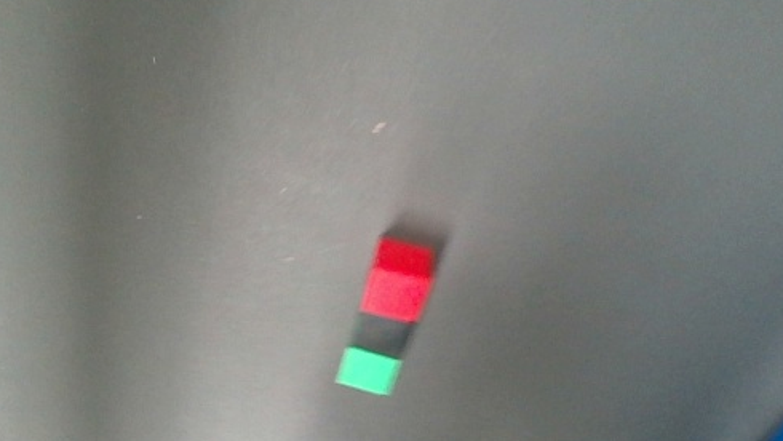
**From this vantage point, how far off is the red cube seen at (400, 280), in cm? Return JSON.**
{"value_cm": 37.9}

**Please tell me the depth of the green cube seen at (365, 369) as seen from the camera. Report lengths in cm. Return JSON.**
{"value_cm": 43.3}

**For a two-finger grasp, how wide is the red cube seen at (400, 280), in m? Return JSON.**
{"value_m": 0.038}

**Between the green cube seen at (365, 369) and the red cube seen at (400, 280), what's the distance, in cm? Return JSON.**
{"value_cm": 8.6}

